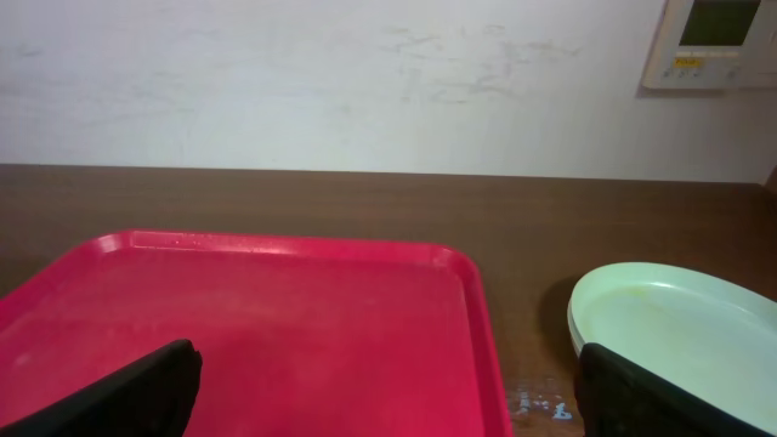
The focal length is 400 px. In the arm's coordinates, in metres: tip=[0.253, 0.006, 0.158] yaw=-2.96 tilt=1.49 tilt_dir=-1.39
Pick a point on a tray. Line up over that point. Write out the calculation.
Tray: pixel (335, 327)
Where the gripper would land: below the picture
Error right in the picture ≈ -0.041 m
Error up in the picture ≈ 0.178 m
Picture right, in the arm's axes = (cos(yaw), sin(yaw)) = (cos(-2.96), sin(-2.96)) = (-0.984, -0.181)
Picture up, in the arm's axes = (-sin(yaw), cos(yaw)) = (0.181, -0.984)
Move = error right * picture right + error up * picture up = -0.041 * (-0.984, -0.181) + 0.178 * (0.181, -0.984) = (0.073, -0.168) m
New position = tip + move = (0.253, 0.006) + (0.073, -0.168) = (0.326, -0.162) m
Distance to move = sqrt(0.073^2 + (-0.168)^2) = 0.183 m
Lined up before the move (within 0.02 m)? 0.183 >= 0.02, so no
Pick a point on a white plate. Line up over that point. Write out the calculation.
White plate: pixel (686, 323)
Where the gripper would land: below the picture
Error right in the picture ≈ 0.261 m
Error up in the picture ≈ 0.184 m
Picture right, in the arm's axes = (cos(yaw), sin(yaw)) = (cos(-2.96), sin(-2.96)) = (-0.984, -0.181)
Picture up, in the arm's axes = (-sin(yaw), cos(yaw)) = (0.181, -0.984)
Move = error right * picture right + error up * picture up = 0.261 * (-0.984, -0.181) + 0.184 * (0.181, -0.984) = (-0.224, -0.228) m
New position = tip + move = (0.253, 0.006) + (-0.224, -0.228) = (0.029, -0.222) m
Distance to move = sqrt((-0.224)^2 + (-0.228)^2) = 0.320 m
Lined up before the move (within 0.02 m)? 0.320 >= 0.02, so no
